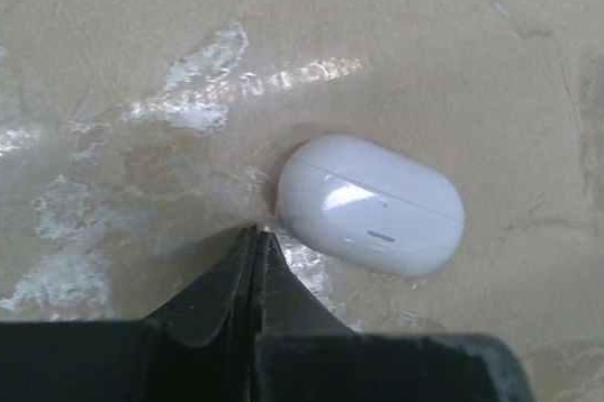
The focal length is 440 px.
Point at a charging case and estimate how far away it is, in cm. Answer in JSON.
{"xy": [370, 204], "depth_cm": 13.7}
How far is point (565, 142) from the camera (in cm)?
18.6
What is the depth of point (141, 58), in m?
0.14
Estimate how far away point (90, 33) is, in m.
0.14
